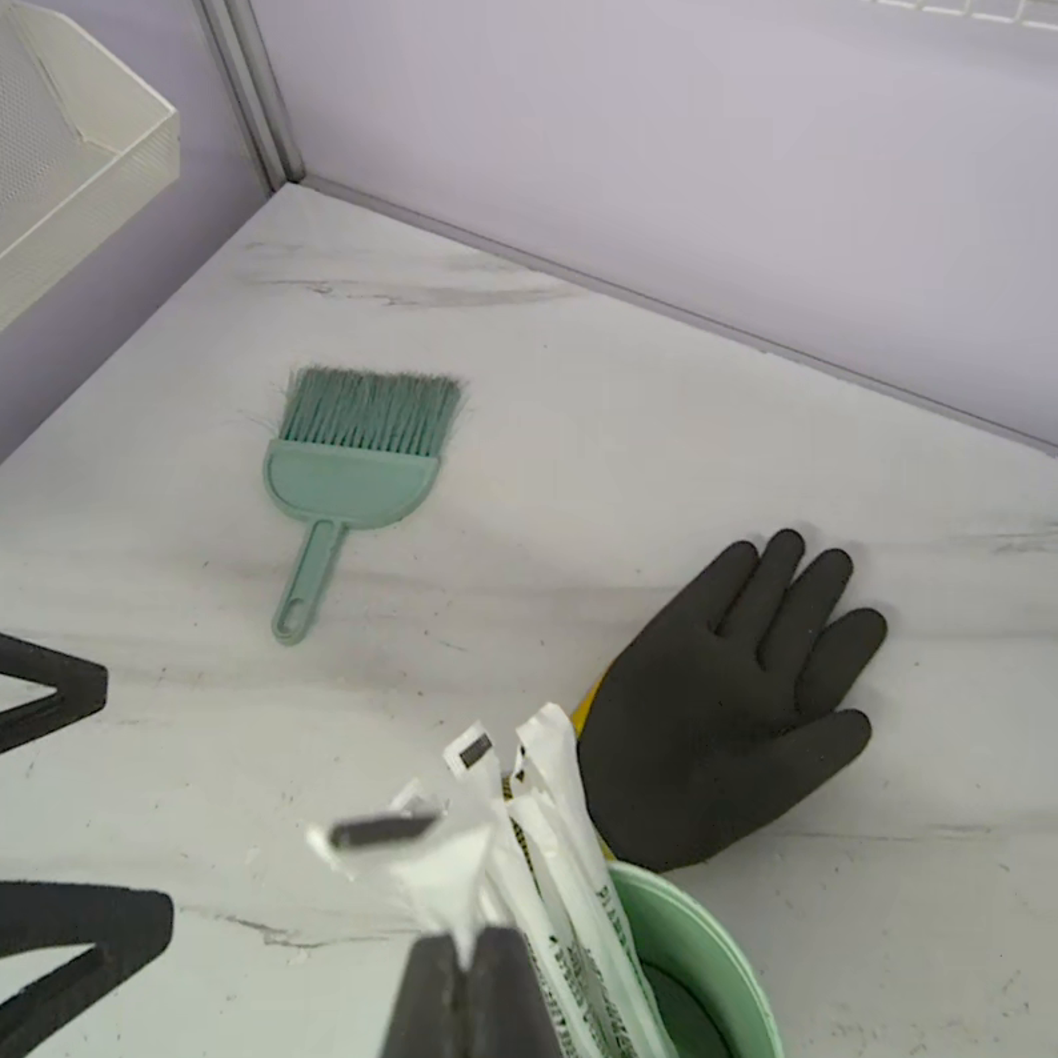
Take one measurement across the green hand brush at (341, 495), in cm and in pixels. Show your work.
Actual span ≈ 18.5 cm
Opposite edges: (296, 643), (379, 374)
Span in pixels = √((379 - 296)² + (643 - 374)²) = 282 px
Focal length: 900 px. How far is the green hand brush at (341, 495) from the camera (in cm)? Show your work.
Depth = focal length × actual span / span in pixels = 900 × 18.5 / 282 = 59.0 cm
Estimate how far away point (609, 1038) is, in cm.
30.4
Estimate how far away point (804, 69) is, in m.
0.477
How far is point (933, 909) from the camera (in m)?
0.400
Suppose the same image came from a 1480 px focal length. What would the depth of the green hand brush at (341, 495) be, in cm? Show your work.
Depth = focal length × actual span / span in pixels = 1480 × 18.5 / 282 = 97.1 cm
